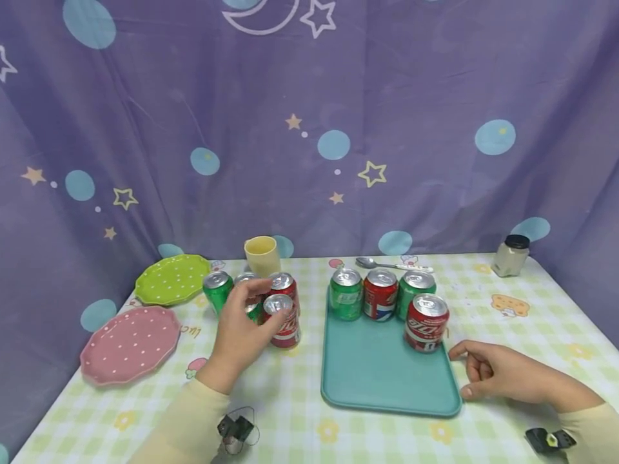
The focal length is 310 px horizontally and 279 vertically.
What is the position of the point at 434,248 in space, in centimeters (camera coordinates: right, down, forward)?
(31.9, 4.6, 81.7)

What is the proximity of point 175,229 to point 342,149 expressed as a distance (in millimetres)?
497

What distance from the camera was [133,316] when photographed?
0.670 metres

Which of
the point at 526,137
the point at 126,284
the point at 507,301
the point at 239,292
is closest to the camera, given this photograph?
the point at 239,292

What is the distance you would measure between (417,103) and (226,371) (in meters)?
0.644

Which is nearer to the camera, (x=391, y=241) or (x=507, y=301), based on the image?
(x=507, y=301)

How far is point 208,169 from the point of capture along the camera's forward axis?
71.1cm

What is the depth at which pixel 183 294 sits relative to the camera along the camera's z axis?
28.58 inches

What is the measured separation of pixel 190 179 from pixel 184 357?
44.5 cm

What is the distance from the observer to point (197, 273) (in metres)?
0.792

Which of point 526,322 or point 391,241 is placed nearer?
point 526,322

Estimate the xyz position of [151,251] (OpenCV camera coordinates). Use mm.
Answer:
(-448, 61, 839)

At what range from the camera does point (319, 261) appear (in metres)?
0.817

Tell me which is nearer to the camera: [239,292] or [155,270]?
[239,292]

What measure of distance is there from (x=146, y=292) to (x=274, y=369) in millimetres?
405

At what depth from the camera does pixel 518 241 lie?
26.66 inches

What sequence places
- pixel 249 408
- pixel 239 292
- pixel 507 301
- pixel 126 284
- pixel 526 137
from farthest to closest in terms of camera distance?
pixel 126 284, pixel 507 301, pixel 526 137, pixel 249 408, pixel 239 292

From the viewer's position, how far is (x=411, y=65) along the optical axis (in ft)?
1.973

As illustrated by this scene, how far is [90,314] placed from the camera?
25.44 inches

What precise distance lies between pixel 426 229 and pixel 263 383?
535 millimetres

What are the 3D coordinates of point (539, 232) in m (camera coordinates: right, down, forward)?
(0.534, 0.001, 0.760)

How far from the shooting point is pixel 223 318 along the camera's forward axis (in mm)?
436

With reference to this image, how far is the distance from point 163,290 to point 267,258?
280 millimetres
